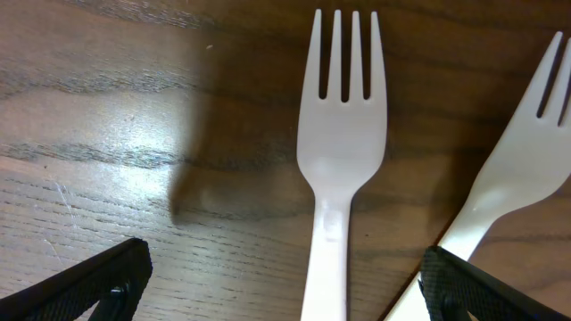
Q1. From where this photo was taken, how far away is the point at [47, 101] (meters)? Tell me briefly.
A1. Measured from the camera, the point at [47, 101] is 0.091 meters away.

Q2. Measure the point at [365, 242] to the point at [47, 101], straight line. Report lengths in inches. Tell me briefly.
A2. The point at [365, 242] and the point at [47, 101] sit about 4.7 inches from each other.

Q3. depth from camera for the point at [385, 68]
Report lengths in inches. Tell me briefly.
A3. The point at [385, 68] lies at roughly 3.4 inches from the camera.

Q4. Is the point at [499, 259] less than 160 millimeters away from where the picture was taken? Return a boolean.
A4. True

